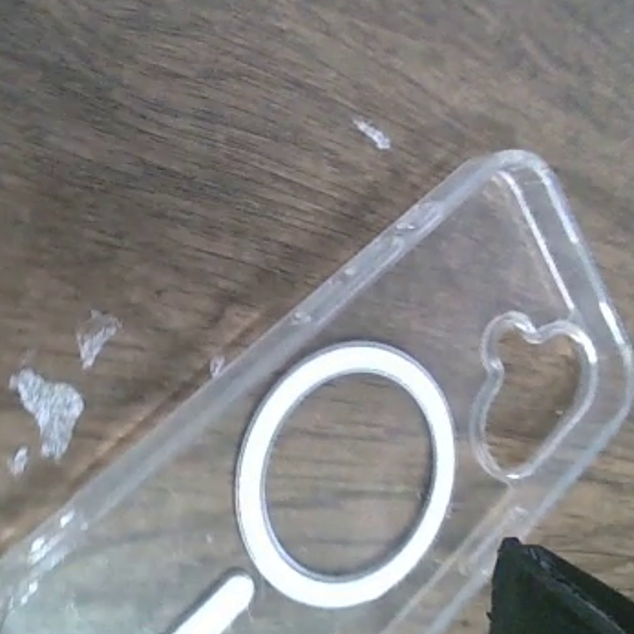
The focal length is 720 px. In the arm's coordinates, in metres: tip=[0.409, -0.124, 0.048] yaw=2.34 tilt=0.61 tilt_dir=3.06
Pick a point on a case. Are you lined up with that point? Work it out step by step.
Case: at (165, 625)
Going straight down, the gripper lands at: (123, 515)
Offset right in the picture ≈ 0.008 m
Offset up in the picture ≈ -0.022 m
Picture right, in the arm's axes = (cos(yaw), sin(yaw)) = (cos(2.34), sin(2.34)) = (-0.696, 0.718)
Picture up, in the arm's axes = (-sin(yaw), cos(yaw)) = (-0.718, -0.696)
Move = offset right * picture right + offset up * picture up = 0.008 * (-0.696, 0.718) + (-0.022) * (-0.718, -0.696) = (0.010, 0.021) m
New position = tip + move = (0.409, -0.124) + (0.010, 0.021) = (0.419, -0.103) m
Length of the move = sqrt(0.010^2 + 0.021^2) = 0.023 m
Lined up (within 0.02 m)? 0.023 >= 0.02, so no
